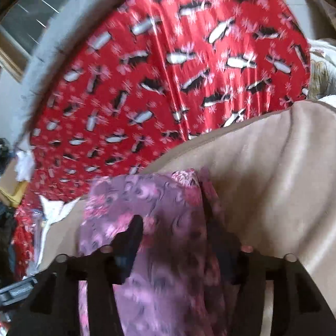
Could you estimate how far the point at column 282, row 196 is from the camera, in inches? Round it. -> ~5 in
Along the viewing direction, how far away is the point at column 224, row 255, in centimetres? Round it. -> ~7 cm
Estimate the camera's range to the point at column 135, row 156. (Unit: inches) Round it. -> ~14 in
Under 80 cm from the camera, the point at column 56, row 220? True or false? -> true
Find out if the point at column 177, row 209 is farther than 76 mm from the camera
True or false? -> true
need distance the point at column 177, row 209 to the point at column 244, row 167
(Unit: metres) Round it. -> ~0.09 m
